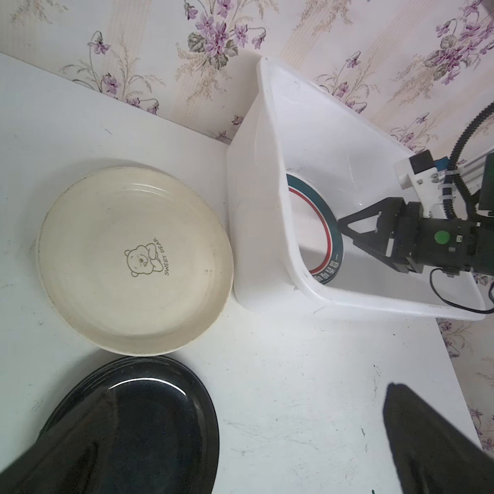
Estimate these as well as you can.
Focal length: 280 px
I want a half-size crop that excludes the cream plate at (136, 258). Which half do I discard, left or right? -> left
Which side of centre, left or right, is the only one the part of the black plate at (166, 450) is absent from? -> right
